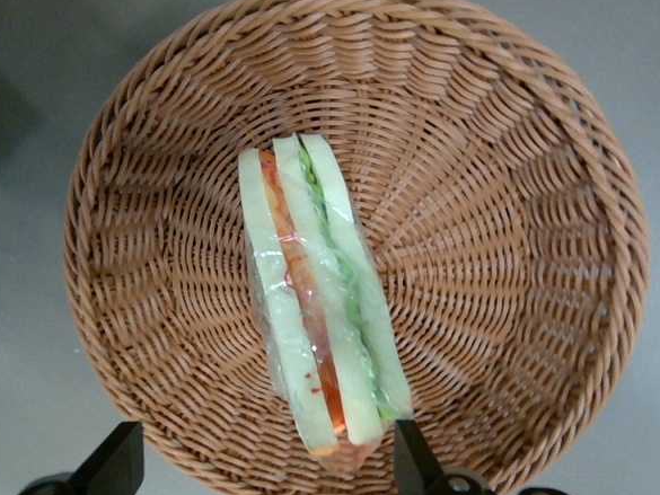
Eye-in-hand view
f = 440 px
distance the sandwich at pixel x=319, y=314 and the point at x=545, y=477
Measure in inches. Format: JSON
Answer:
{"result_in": 8.9}
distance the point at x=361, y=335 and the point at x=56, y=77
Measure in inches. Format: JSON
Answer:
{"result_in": 9.2}
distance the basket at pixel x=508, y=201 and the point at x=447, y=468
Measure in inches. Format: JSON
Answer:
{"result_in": 6.7}
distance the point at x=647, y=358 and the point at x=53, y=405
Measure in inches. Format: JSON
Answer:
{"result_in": 16.1}
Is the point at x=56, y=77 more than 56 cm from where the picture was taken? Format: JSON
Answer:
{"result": false}
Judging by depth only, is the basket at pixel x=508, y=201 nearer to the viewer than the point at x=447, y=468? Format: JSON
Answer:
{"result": false}
